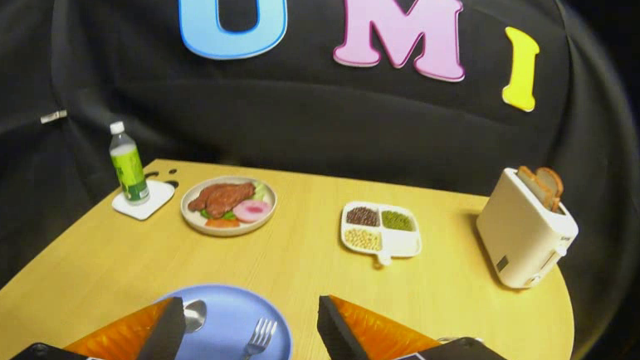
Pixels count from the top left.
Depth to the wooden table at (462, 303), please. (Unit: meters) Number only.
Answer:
0.364
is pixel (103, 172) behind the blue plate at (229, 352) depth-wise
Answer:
yes
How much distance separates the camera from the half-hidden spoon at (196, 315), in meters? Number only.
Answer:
0.288
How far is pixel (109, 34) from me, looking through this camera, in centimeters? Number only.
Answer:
53.7
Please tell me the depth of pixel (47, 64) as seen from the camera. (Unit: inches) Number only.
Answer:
19.0
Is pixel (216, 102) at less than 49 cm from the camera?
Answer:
no
